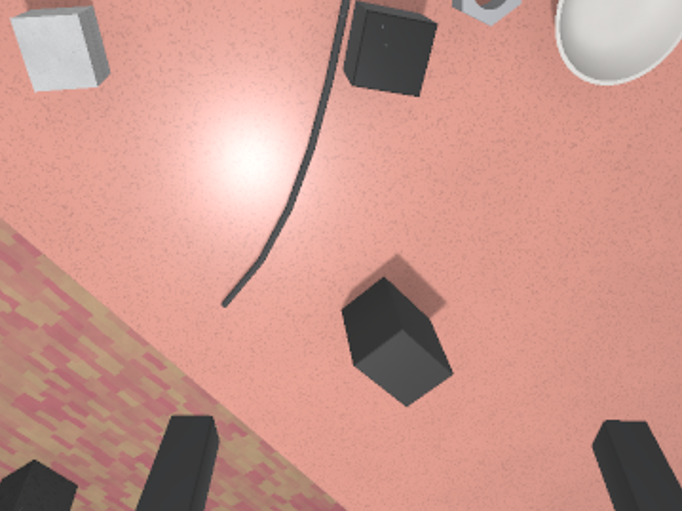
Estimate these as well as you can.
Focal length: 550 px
Depth to the box located at (x=394, y=342), please. Use m.
0.411

The box located at (x=394, y=342) to the block located at (x=388, y=48), how far? Use m.
0.207

Under 0.64 m from the camera, the block located at (x=388, y=48)?
Yep

Give the depth of the spot at (x=84, y=6) relative to the camera. Use m.
0.332

Is the bowl located at (x=627, y=2) in excess of 0.18 m from the lens?
Yep

Kindly provide the distance between the spot at (x=126, y=396) and the bowl located at (x=627, y=2). Use m.
1.254

